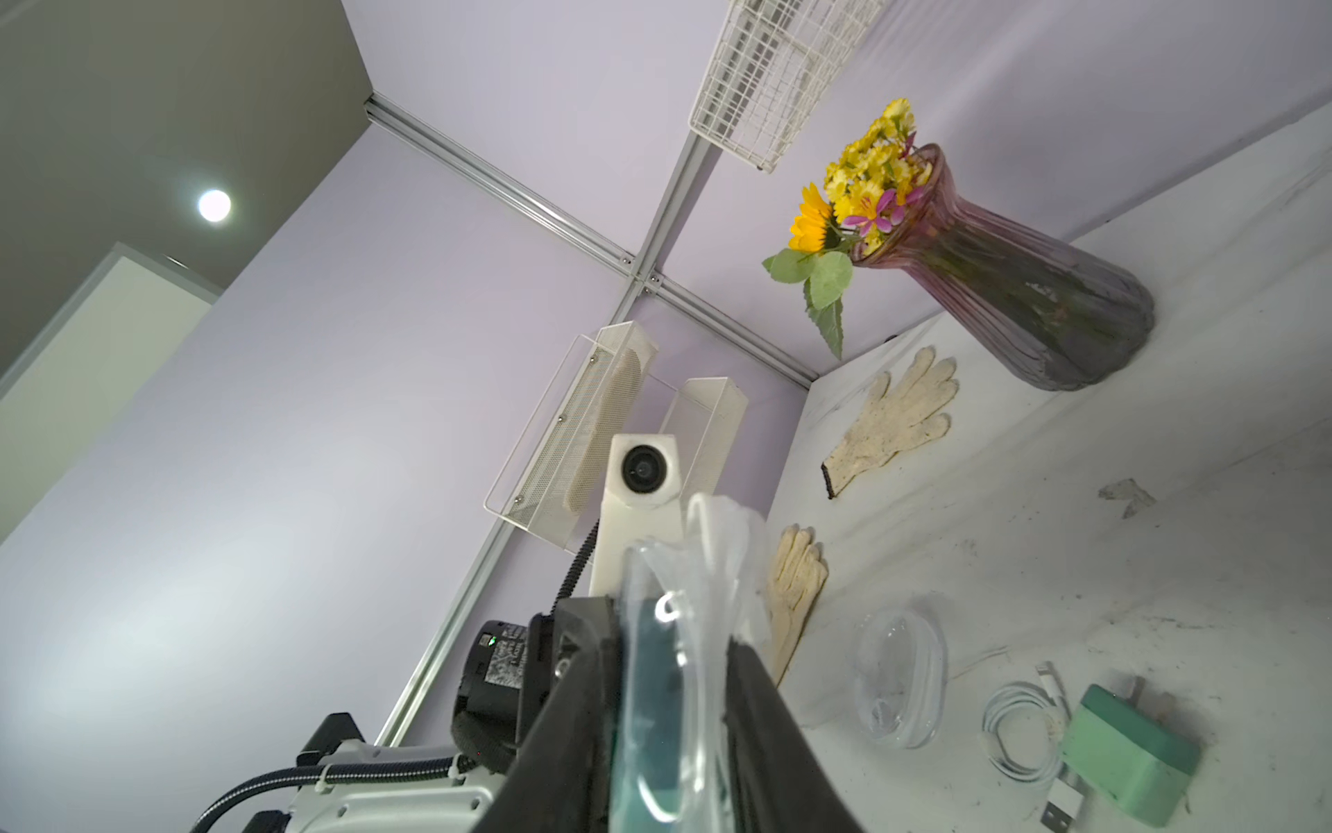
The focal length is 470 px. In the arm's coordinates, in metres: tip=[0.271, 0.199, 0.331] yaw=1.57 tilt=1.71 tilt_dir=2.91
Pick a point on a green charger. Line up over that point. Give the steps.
Green charger: pixel (1140, 765)
Where the gripper would land: below the image
Offset right in the image ≈ 0.001 m
Offset up in the image ≈ 0.120 m
Image right, in the arm's axes = (cos(yaw), sin(yaw)) = (cos(1.57), sin(1.57)) = (0.001, 1.000)
Image up, in the arm's axes = (-sin(yaw), cos(yaw)) = (-1.000, 0.001)
Move = offset right × image right + offset up × image up = 0.001 × (0.001, 1.000) + 0.120 × (-1.000, 0.001) = (-0.120, 0.001) m
Target = tip + move = (0.271, 0.199) + (-0.120, 0.001) = (0.151, 0.200) m
Length of the move = √((-0.120)² + 0.001²) = 0.120 m
Already lined up (within 0.02 m)? 0.120 ≥ 0.02, so no
